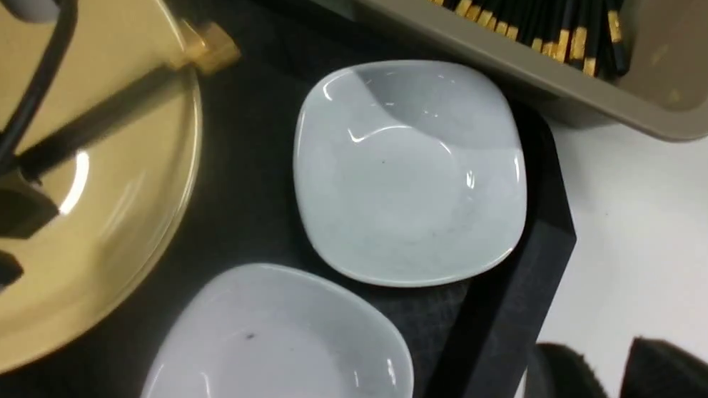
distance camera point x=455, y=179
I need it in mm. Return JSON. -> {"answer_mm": 369}
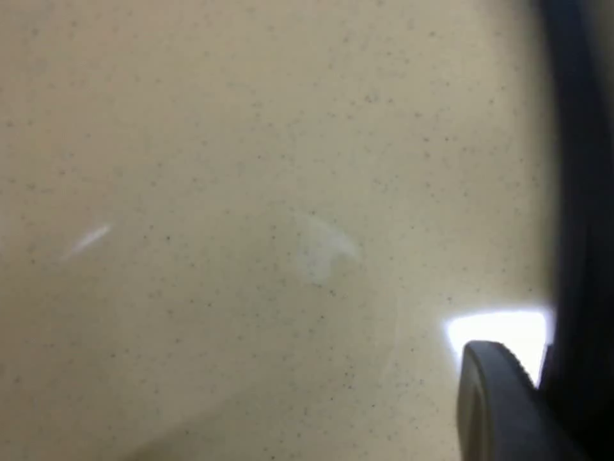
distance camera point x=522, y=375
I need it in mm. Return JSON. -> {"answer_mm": 100}
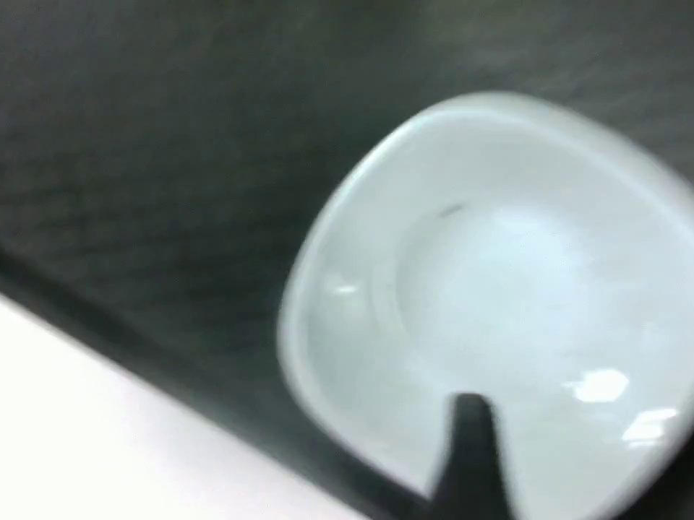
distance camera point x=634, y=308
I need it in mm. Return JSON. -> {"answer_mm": 204}
